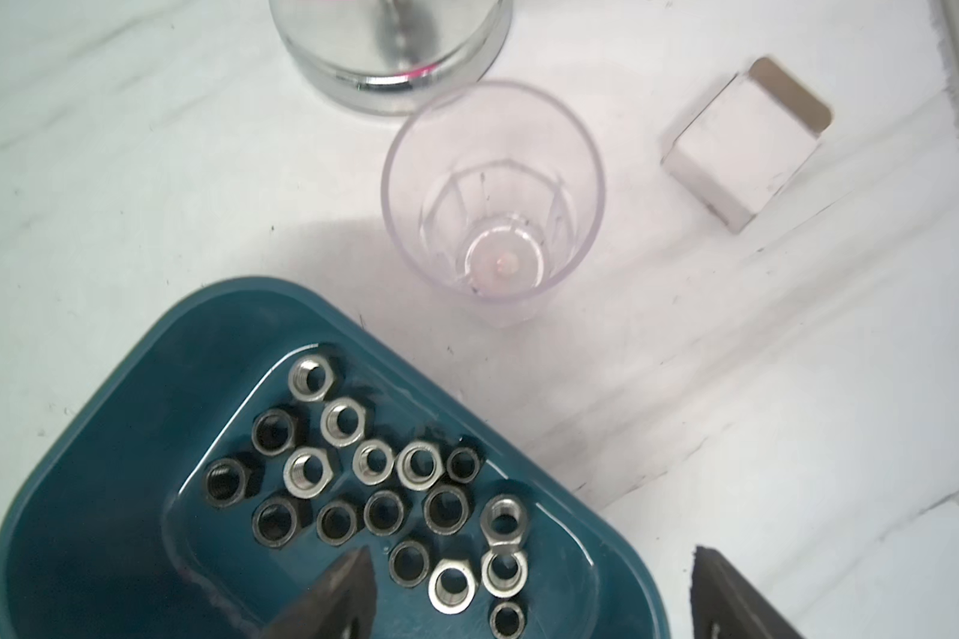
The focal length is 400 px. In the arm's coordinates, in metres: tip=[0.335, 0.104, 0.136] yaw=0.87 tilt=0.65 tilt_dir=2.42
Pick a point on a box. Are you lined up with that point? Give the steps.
Box: pixel (96, 429)
Spot straight below the gripper: (536, 490)
Gap right in the image ≈ -0.184 m
Gap up in the image ≈ 0.028 m
Image right, in the arm's axes = (cos(yaw), sin(yaw)) = (cos(0.87), sin(0.87)) = (0.645, 0.764)
Image up, in the arm's axes = (-sin(yaw), cos(yaw)) = (-0.764, 0.645)
Move = gap right * image right + gap up * image up = -0.184 * (0.645, 0.764) + 0.028 * (-0.764, 0.645) = (-0.140, -0.123) m
Goal = tip + move = (0.335, 0.104) + (-0.140, -0.123) = (0.195, -0.019) m
Length of the move = sqrt((-0.140)^2 + (-0.123)^2) = 0.186 m
Lined up (within 0.02 m)? 0.186 >= 0.02, so no
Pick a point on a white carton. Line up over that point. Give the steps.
White carton: pixel (744, 149)
Spot straight below the gripper: (536, 490)
Gap right in the image ≈ 0.114 m
Gap up in the image ≈ 0.175 m
Image right, in the arm's axes = (cos(yaw), sin(yaw)) = (cos(0.87), sin(0.87)) = (0.645, 0.764)
Image up, in the arm's axes = (-sin(yaw), cos(yaw)) = (-0.764, 0.645)
Move = gap right * image right + gap up * image up = 0.114 * (0.645, 0.764) + 0.175 * (-0.764, 0.645) = (-0.060, 0.200) m
Goal = tip + move = (0.335, 0.104) + (-0.060, 0.200) = (0.275, 0.304) m
Length of the move = sqrt((-0.060)^2 + 0.200^2) = 0.209 m
Lined up before moving (within 0.02 m)? 0.209 >= 0.02, so no
